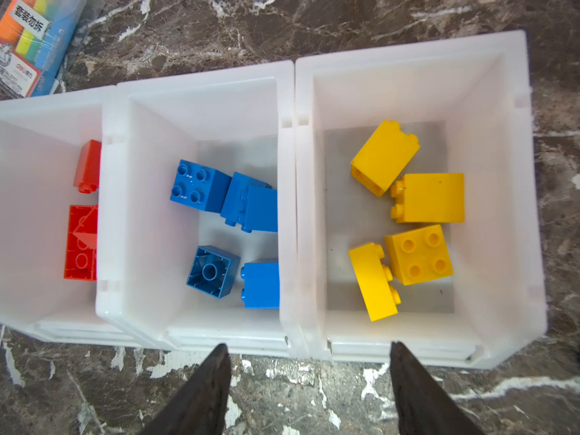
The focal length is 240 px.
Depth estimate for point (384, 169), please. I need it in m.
Around 0.168m

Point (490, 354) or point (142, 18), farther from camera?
Point (142, 18)

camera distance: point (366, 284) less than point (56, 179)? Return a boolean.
True

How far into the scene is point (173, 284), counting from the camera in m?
Around 0.201m

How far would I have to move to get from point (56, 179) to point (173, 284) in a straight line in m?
Around 0.149m

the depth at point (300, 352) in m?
Around 0.168m

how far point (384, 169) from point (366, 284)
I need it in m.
Around 0.077m

